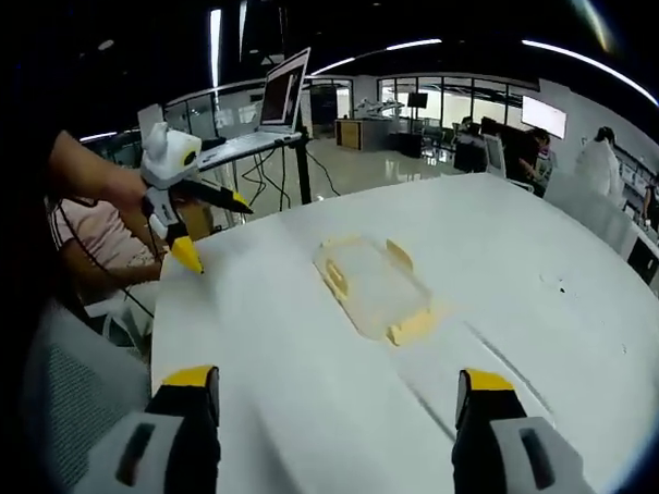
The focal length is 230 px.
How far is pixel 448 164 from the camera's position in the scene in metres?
3.975

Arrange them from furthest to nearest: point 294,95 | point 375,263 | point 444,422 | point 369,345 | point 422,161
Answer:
point 422,161, point 294,95, point 375,263, point 369,345, point 444,422

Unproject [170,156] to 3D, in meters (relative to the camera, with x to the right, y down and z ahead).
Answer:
(-0.196, -0.115, 0.216)

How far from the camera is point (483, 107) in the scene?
3783 millimetres

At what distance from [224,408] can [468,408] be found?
0.672ft

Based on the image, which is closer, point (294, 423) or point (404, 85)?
point (294, 423)

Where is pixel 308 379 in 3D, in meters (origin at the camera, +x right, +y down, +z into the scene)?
(-0.020, 0.125, 0.191)

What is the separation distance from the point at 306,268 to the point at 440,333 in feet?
0.663

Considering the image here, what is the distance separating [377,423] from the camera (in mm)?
149

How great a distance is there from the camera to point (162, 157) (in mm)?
210

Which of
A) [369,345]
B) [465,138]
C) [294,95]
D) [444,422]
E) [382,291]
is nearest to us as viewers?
[444,422]

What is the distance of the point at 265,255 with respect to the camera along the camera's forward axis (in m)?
0.364

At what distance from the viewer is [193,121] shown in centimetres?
462.2

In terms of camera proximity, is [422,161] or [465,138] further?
[422,161]

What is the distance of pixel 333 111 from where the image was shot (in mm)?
5660

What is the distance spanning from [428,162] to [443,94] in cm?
238.4

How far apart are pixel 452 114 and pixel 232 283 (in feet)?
20.058

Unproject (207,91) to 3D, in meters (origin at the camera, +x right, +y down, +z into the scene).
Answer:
(-3.176, -4.080, 4.315)

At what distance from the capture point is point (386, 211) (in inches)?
18.64

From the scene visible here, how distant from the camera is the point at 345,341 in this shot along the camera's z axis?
226 mm

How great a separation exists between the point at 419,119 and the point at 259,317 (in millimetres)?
5789

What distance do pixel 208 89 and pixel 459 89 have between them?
20.661 ft

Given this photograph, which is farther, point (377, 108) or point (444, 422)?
point (377, 108)
